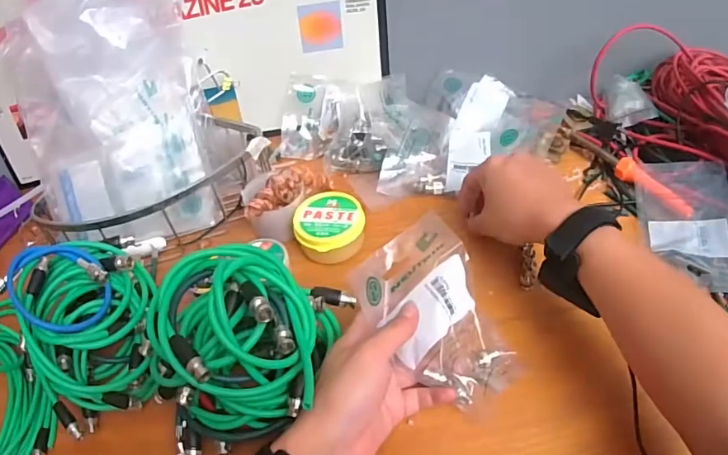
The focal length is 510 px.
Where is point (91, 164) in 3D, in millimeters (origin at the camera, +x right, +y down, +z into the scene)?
(-302, -70, 498)

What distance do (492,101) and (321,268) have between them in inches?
12.23

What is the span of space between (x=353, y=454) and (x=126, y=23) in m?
0.469

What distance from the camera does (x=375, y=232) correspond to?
54.5 centimetres

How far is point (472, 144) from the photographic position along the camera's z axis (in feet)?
1.919

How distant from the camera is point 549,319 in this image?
1.442ft

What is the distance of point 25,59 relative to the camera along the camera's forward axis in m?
0.465

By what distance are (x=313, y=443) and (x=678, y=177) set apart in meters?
0.494

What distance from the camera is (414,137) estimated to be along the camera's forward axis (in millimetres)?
584

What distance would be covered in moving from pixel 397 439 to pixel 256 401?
0.114m

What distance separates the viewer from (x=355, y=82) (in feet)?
2.070

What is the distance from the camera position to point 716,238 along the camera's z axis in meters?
0.451

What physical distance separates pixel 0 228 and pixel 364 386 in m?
0.573

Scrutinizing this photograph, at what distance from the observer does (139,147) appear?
50.4 cm

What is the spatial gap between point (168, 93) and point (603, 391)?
0.546 m

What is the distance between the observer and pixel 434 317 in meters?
0.383

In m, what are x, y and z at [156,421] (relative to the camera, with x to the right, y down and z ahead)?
(-0.187, 0.166, 0.396)

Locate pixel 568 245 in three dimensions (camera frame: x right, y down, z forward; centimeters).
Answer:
(15.2, 1.3, 35.6)
